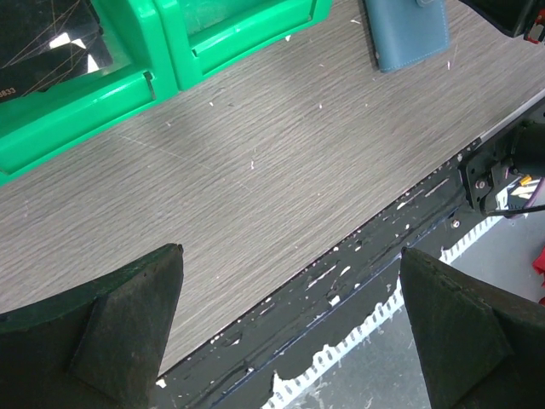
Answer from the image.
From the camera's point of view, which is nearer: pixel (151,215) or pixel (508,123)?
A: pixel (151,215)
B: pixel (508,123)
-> A
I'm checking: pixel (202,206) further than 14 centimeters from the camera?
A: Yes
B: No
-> A
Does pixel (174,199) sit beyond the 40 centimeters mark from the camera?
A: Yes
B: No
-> B
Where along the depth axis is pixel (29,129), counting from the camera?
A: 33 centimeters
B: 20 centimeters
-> B
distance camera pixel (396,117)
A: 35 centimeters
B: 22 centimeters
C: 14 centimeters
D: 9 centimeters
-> A
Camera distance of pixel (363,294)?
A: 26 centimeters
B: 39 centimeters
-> B
